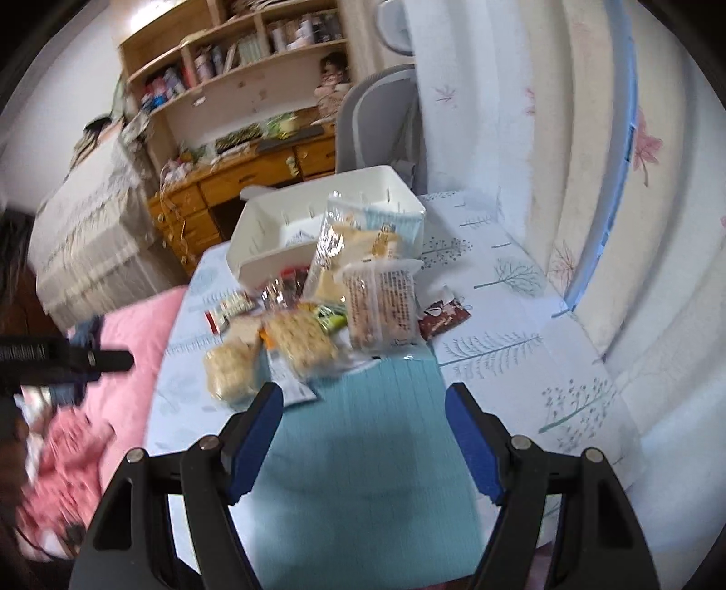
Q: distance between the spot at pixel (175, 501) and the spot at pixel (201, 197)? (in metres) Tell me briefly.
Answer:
roughly 1.294 metres
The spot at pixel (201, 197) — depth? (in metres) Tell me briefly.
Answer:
It's about 1.090 metres away.
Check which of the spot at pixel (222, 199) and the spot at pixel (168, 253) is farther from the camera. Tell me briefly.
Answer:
The spot at pixel (168, 253) is further away.
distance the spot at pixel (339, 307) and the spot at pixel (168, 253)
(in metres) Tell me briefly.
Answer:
roughly 1.500 metres
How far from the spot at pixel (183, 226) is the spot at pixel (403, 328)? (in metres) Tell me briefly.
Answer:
Straight line: 1.387 metres.
